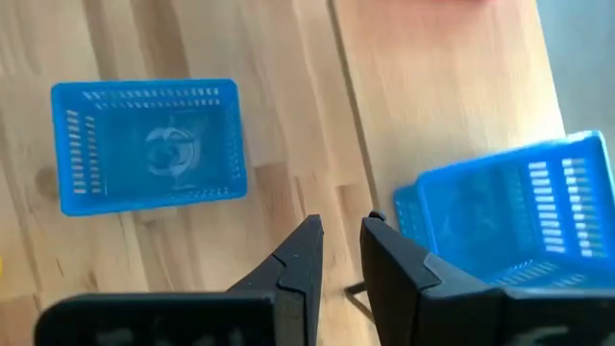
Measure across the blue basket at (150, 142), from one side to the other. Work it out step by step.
Real size ≈ 11.6 cm
Edges: (143, 81), (155, 207)
Size in the image = sqrt((155 - 143)^2 + (207 - 81)^2) = 127 px
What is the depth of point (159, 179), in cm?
32.7
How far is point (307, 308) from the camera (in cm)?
6.3
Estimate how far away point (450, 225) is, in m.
0.251
